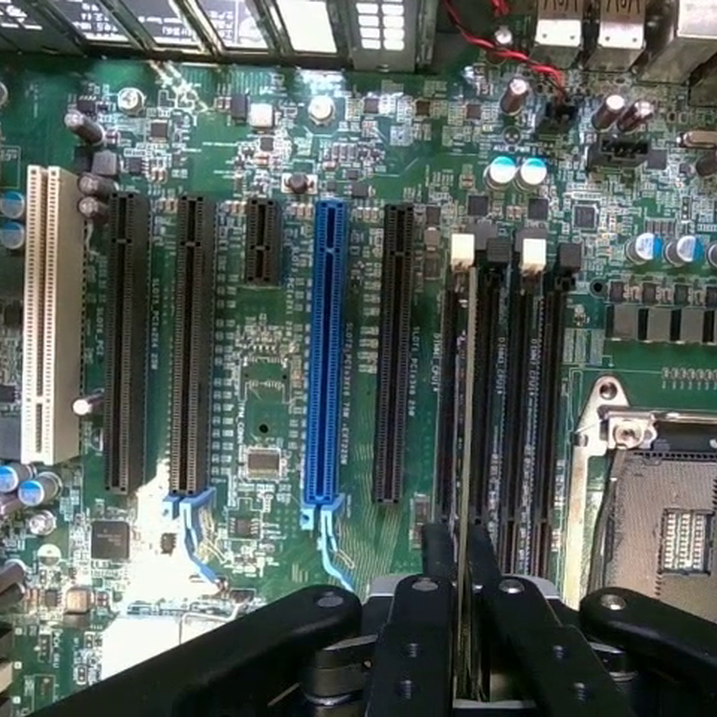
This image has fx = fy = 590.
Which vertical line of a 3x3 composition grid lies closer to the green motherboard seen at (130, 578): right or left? Left
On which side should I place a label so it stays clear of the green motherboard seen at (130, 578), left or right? Right
